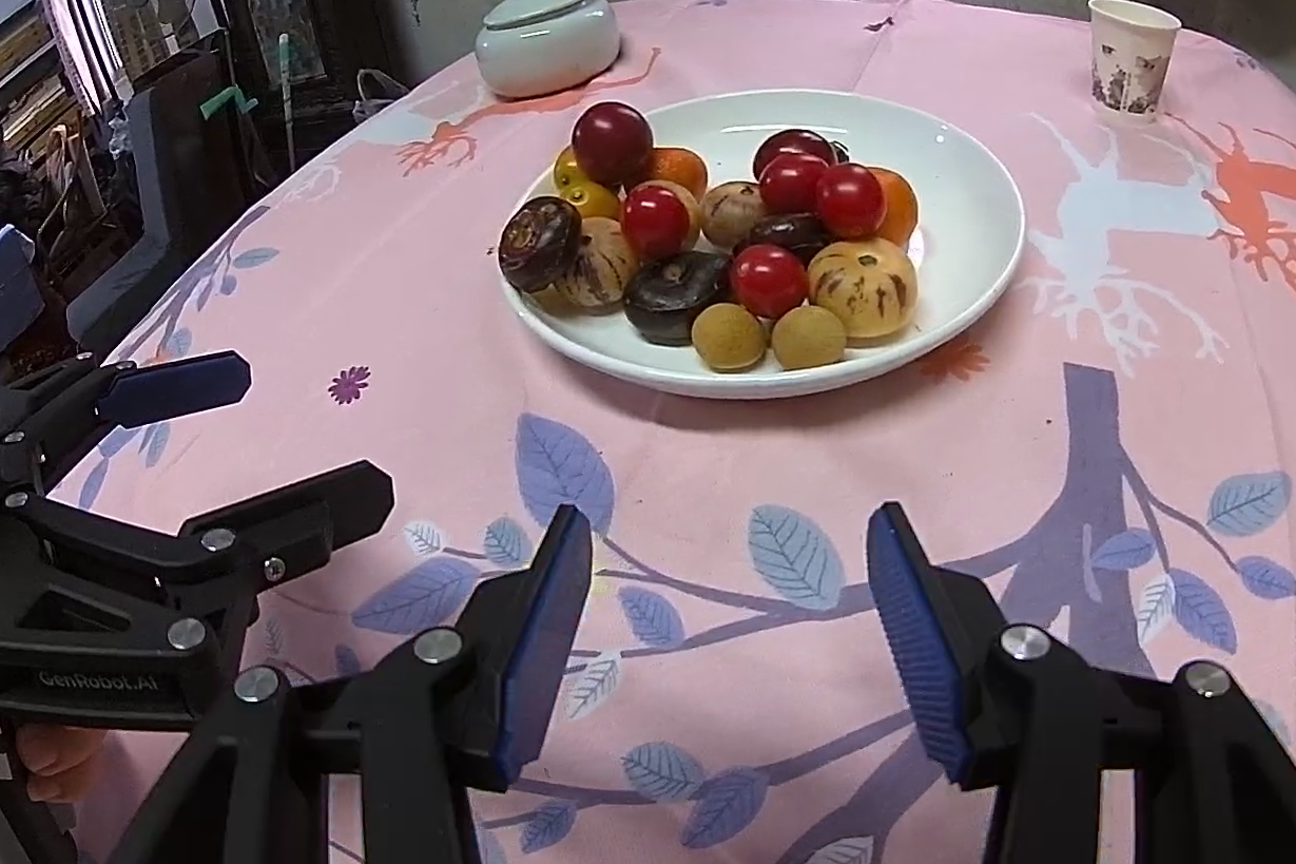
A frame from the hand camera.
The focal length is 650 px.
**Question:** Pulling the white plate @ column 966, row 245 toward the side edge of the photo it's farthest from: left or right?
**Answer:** left

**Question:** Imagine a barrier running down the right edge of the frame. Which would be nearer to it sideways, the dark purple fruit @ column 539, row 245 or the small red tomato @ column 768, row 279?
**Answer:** the small red tomato

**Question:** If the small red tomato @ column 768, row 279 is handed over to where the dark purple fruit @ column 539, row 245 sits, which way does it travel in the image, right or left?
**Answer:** left

